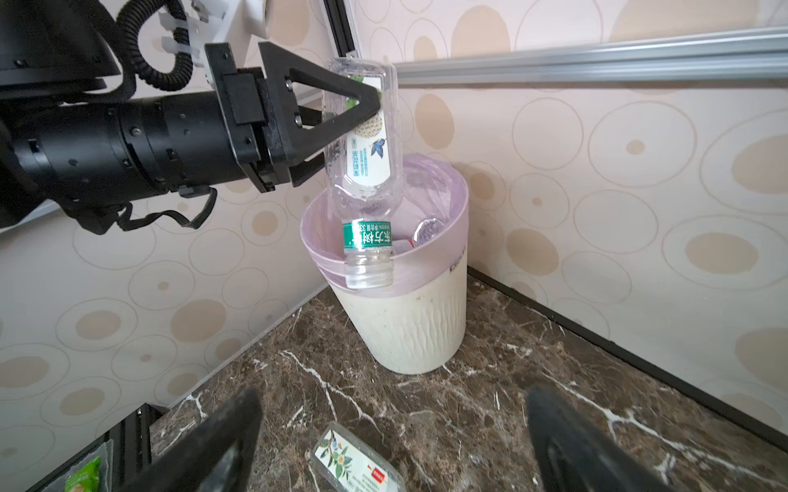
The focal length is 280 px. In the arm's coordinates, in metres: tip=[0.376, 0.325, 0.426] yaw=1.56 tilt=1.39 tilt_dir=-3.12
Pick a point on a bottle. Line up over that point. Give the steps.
Bottle: pixel (368, 170)
Where the gripper would land: below the image
Error right in the image ≈ -0.014 m
Error up in the image ≈ 0.158 m
Image right, in the arm's axes = (cos(yaw), sin(yaw)) = (cos(1.56), sin(1.56)) = (0.011, 1.000)
Image up, in the arm's axes = (-sin(yaw), cos(yaw)) = (-1.000, 0.011)
Move = error right · image right + error up · image up = -0.014 · (0.011, 1.000) + 0.158 · (-1.000, 0.011) = (-0.158, -0.012) m
New position = tip + move = (0.376, 0.325) + (-0.158, -0.012) = (0.218, 0.313) m
Distance to move = √((-0.158)² + (-0.012)²) = 0.158 m
Lined up before the move (within 0.02 m)? 0.158 ≥ 0.02, so no
